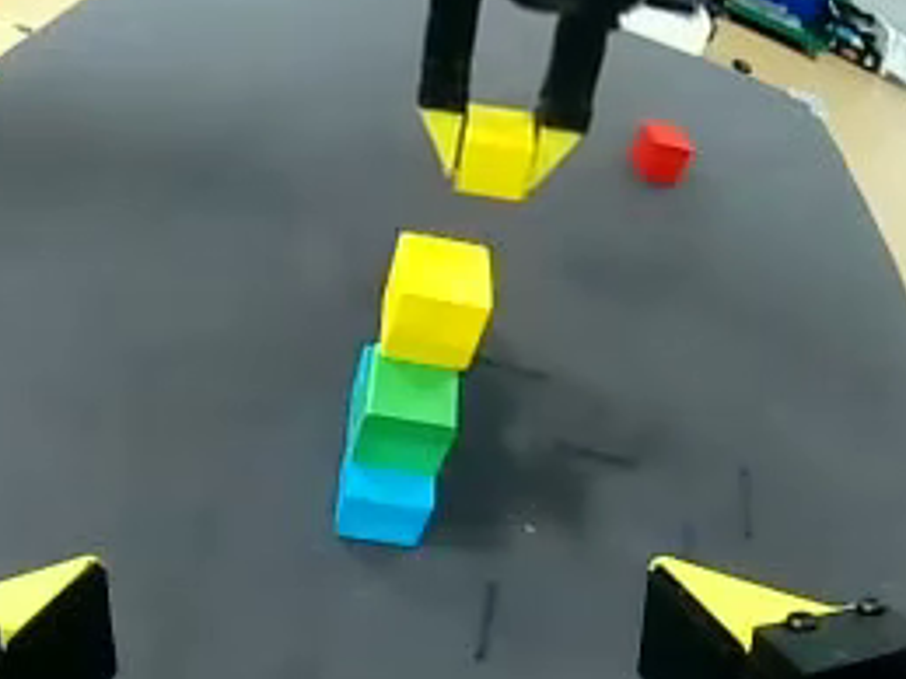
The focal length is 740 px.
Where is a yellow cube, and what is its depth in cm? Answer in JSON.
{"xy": [439, 274], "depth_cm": 23.3}
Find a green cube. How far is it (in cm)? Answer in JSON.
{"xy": [400, 404], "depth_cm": 23.3}
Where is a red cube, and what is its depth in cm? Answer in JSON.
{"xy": [655, 152], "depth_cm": 46.6}
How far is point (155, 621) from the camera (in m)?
0.22
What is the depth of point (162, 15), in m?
0.53
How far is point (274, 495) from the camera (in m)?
0.27
